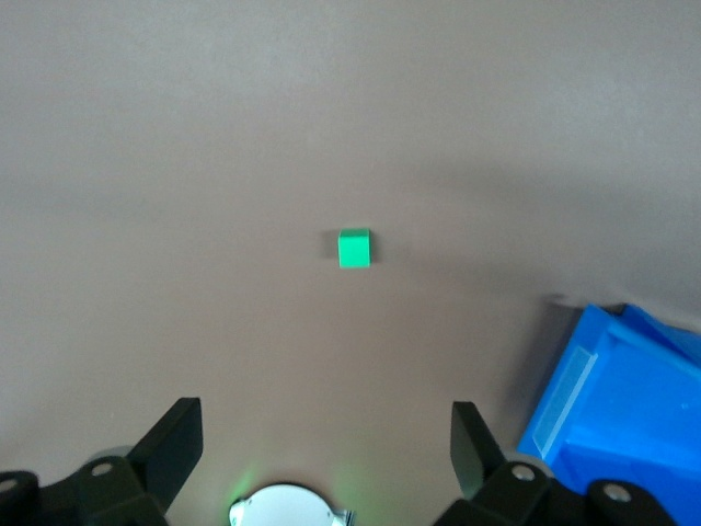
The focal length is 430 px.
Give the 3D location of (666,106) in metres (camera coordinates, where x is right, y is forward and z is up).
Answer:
(0.332, 0.446, 0.171)

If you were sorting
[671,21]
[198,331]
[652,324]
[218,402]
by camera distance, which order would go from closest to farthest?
1. [671,21]
2. [652,324]
3. [198,331]
4. [218,402]

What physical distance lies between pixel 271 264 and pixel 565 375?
0.386 metres

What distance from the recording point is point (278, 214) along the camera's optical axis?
512mm

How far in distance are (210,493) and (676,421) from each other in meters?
0.698

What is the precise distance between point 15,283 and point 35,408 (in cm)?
20.8

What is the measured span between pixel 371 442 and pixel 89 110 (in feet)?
1.857

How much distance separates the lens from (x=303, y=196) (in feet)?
1.650

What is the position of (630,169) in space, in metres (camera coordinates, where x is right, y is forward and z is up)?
(0.309, 0.470, 0.110)

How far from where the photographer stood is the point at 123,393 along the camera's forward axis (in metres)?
0.619

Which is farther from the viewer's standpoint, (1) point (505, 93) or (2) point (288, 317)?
(2) point (288, 317)

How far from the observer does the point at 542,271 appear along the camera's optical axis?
517 mm

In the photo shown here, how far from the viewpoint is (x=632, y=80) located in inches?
17.30

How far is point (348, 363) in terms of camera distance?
1.897 feet

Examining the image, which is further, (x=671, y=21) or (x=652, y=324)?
(x=652, y=324)

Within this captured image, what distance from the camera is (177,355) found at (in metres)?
0.590

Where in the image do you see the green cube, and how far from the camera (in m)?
[354, 247], 0.494 m

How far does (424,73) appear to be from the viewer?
17.68 inches
